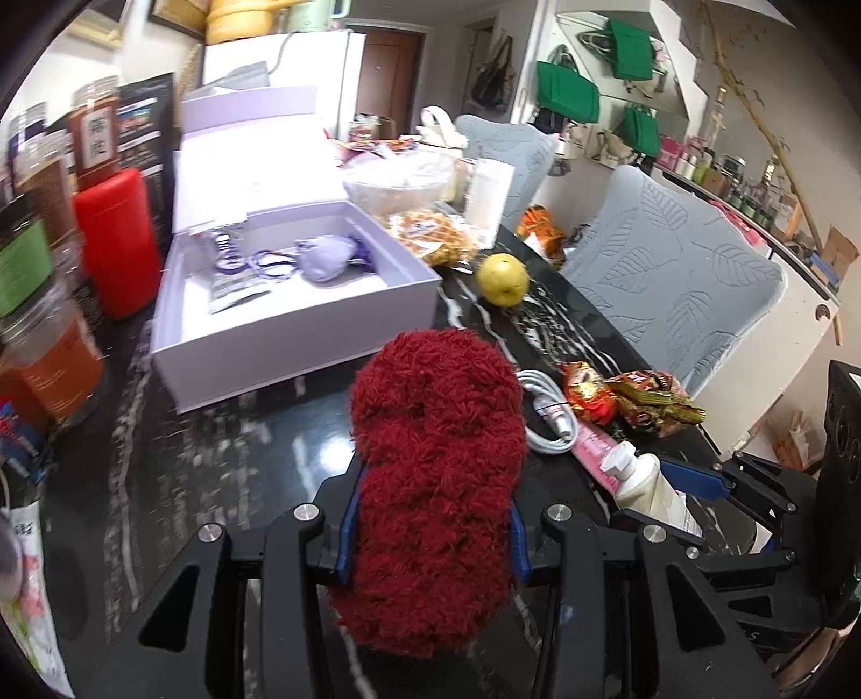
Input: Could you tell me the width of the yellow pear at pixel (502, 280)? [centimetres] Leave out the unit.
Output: 5.8
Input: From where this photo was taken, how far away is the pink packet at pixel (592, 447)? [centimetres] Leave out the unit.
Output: 21.7
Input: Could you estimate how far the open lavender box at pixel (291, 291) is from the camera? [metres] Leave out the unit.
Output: 0.308
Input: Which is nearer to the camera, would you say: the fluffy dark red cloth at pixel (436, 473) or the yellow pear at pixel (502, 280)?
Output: fluffy dark red cloth
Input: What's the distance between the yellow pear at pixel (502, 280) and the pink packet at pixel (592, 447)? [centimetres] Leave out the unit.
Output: 17.9
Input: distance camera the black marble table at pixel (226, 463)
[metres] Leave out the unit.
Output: 0.175
